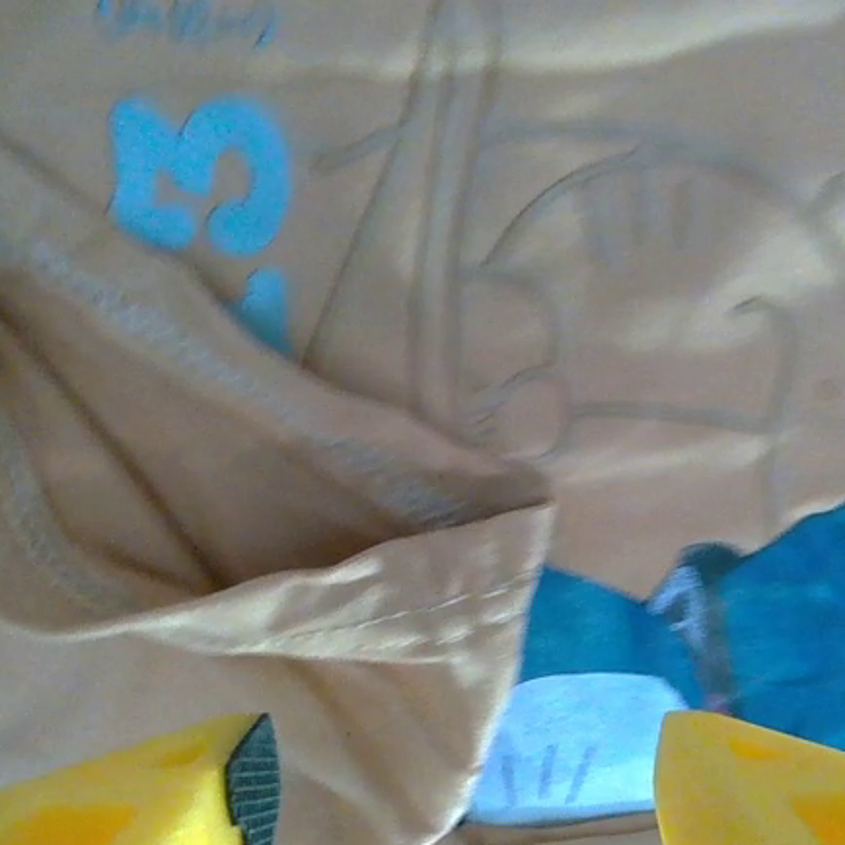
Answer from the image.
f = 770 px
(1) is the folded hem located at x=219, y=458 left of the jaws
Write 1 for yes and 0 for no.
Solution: 1
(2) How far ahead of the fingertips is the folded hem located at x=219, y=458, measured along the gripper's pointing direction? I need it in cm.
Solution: 5 cm
